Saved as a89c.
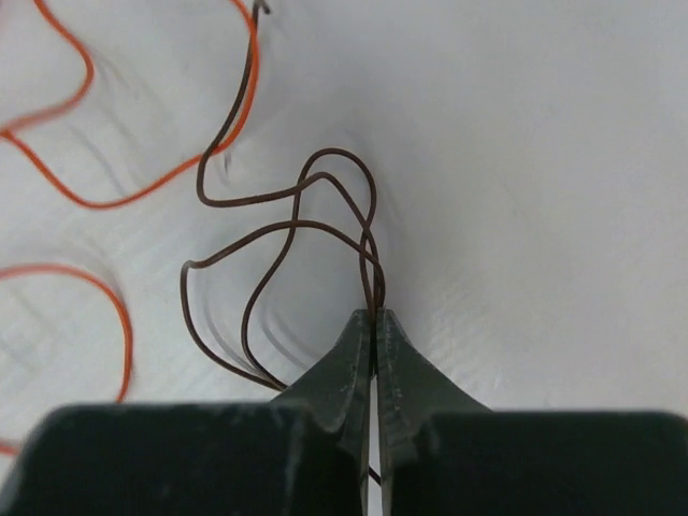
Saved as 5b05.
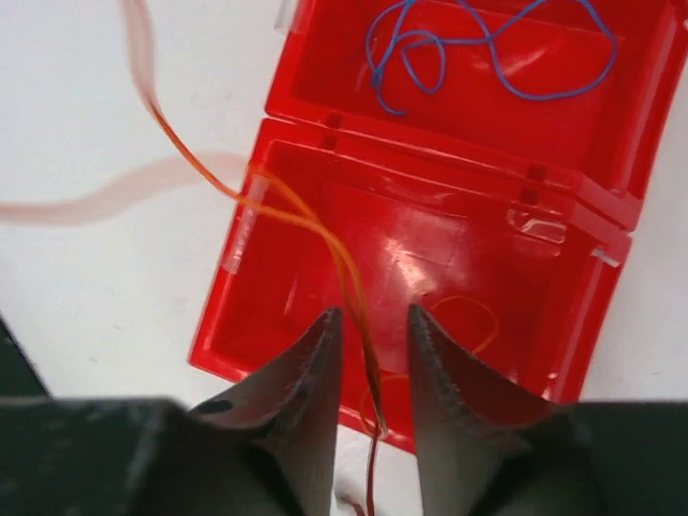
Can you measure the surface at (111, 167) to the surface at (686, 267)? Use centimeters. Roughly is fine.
37 cm
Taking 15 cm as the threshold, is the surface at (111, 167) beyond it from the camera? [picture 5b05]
Yes
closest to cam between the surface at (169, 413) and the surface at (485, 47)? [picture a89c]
The surface at (169, 413)
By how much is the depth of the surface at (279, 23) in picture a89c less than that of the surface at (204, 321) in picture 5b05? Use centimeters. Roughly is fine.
8 cm
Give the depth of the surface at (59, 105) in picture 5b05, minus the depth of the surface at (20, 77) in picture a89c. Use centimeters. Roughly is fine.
20 cm
